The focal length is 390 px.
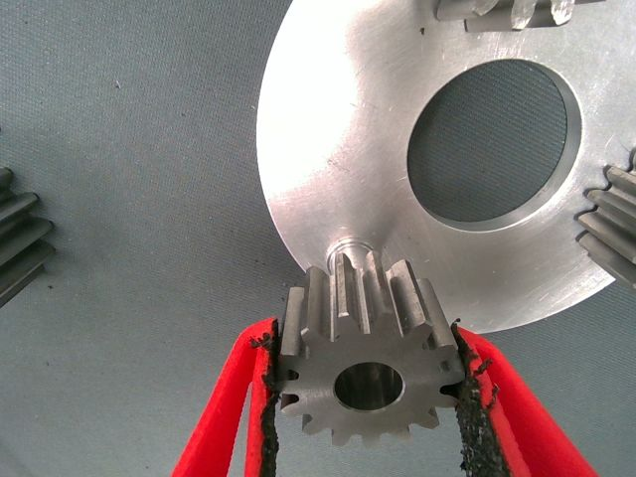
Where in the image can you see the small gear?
(368,369)

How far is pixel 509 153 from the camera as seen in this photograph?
0.122 metres

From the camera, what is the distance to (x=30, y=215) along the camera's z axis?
12.7 cm

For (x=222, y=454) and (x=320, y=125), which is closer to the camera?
(x=222, y=454)

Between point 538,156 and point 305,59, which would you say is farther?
point 538,156

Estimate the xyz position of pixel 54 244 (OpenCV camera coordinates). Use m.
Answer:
(-0.095, 0.000, 0.135)

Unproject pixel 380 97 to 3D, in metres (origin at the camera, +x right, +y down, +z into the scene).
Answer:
(0.015, -0.040, 0.107)

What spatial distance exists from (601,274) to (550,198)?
3.8 centimetres

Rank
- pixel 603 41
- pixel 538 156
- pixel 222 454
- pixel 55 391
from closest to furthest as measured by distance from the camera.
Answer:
pixel 222 454 < pixel 603 41 < pixel 538 156 < pixel 55 391

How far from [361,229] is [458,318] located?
0.171 ft

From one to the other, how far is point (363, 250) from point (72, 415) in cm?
15.7

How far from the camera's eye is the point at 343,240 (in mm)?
127

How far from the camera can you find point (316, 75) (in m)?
0.104

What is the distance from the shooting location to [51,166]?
122mm

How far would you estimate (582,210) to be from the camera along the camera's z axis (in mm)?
125

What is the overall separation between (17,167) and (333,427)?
4.88 inches

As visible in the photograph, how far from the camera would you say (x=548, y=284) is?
0.452ft

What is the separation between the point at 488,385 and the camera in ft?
0.246
